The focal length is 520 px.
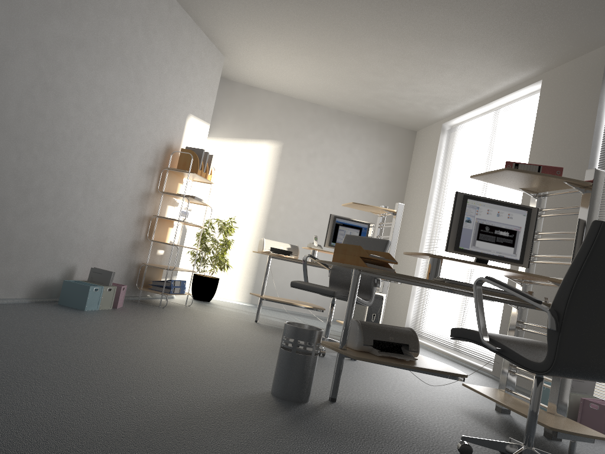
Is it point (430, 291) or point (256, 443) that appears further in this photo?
point (430, 291)

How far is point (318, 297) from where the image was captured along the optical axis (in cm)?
745

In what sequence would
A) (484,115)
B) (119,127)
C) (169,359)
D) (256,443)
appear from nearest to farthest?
(256,443)
(169,359)
(119,127)
(484,115)

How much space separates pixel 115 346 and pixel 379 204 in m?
5.25

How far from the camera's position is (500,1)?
4079 millimetres

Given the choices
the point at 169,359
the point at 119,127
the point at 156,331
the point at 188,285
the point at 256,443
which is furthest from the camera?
the point at 188,285

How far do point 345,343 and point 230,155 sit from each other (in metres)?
4.85

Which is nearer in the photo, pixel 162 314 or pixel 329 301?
pixel 162 314

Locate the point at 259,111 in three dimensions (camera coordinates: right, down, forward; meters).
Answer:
(-0.61, -1.61, 7.32)

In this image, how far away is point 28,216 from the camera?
380cm

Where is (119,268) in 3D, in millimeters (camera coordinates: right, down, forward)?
(-1762, 395, 5034)

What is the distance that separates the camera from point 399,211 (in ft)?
18.9

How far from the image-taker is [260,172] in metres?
7.31

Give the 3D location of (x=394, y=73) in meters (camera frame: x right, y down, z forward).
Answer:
(1.03, -1.72, 5.87)

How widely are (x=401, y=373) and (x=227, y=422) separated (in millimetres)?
2320

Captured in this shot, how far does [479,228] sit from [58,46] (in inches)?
126

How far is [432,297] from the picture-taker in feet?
22.0

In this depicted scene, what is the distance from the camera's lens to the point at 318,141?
7511mm

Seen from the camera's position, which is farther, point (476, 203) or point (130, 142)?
point (130, 142)

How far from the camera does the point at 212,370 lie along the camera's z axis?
2940mm

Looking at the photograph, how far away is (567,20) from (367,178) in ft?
12.5

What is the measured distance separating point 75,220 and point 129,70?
141 cm

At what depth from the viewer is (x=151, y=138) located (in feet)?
17.0
